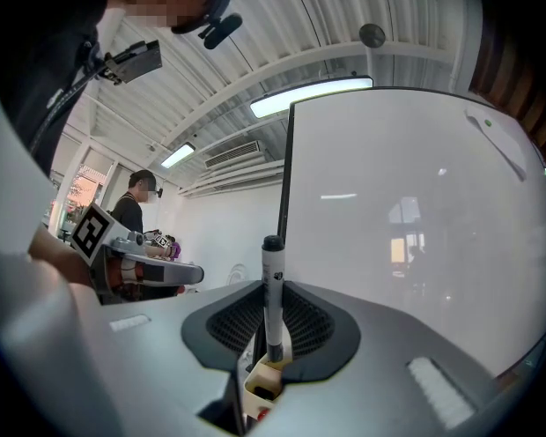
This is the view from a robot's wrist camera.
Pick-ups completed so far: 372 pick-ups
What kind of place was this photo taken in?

An indoor workspace with white walls

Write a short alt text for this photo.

A gripper holds a marker upright near a large whiteboard while a person in a cap stands in the background.

Say the depth of point x=304, y=240. Reply in plain English.

It's 0.8 feet away.

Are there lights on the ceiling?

Yes, there are

Work out how far the slim white black-capped marker located at x=272, y=293 is from the camera's viewpoint. Reply in plain English.

The camera is 0.3 feet from the slim white black-capped marker located at x=272, y=293.

Verify: point x=269, y=255 has smaller depth from the camera than point x=194, y=238. Return a boolean.

True

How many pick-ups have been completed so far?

So far, 372 pick-ups have been completed.

distance from camera to point x=276, y=225? Reply in plain English.

Maybe 7.3 feet.

